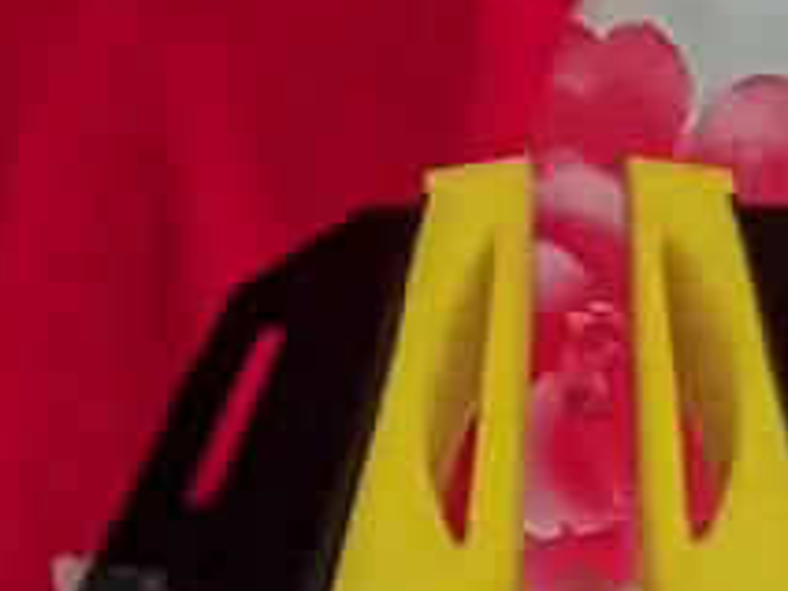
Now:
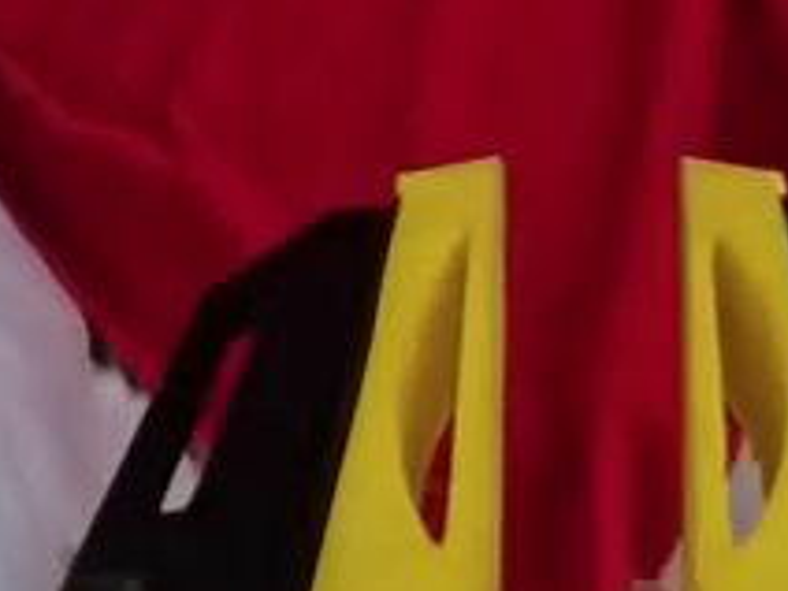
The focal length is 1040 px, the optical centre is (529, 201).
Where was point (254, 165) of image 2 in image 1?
out of view
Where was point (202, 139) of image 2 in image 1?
out of view
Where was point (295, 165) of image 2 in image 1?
out of view
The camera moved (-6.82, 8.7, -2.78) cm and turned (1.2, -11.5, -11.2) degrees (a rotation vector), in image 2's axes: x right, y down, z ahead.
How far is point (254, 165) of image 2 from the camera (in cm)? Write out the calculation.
In image 1: out of view, so can't triangulate
Depth by eye ≈ 27.4 cm
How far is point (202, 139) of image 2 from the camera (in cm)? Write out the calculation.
In image 1: out of view, so can't triangulate
Depth by eye ≈ 27.9 cm
